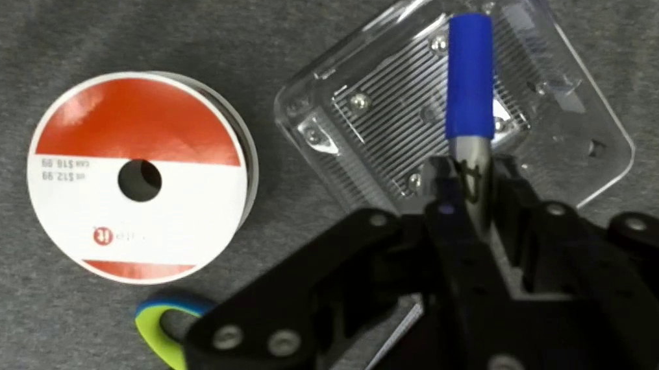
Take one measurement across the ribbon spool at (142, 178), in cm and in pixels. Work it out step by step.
Physical span ~ 9.9 cm
Edge pixels: (142, 72), (142, 284)
Apparent span = 284 - 72 = 212 px
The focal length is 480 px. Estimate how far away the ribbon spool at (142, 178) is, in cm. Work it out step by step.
Distance from the camera = focal length * physical span / apparent span = 480 * 9.9 / 212 = 22.4 cm
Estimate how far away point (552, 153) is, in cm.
23.1
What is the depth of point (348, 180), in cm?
24.6
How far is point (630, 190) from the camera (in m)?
0.25
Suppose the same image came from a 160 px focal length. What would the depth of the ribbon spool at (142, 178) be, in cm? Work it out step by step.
Distance from the camera = focal length * physical span / apparent span = 160 * 9.9 / 212 = 7.5 cm
